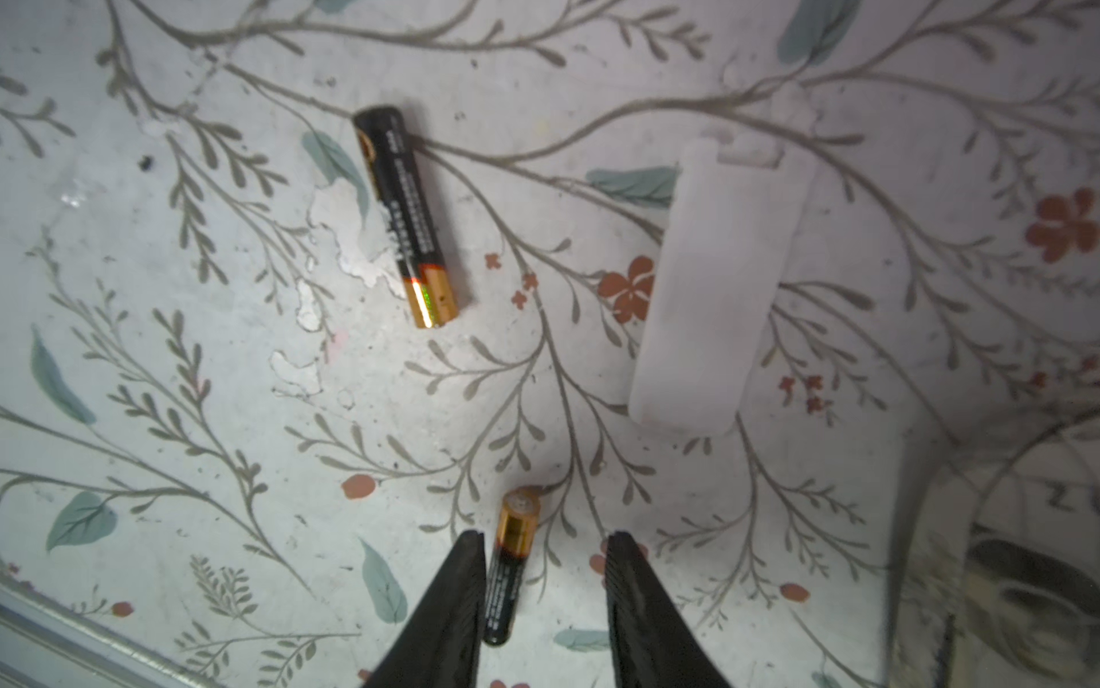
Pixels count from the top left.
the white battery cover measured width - 2.9 cm.
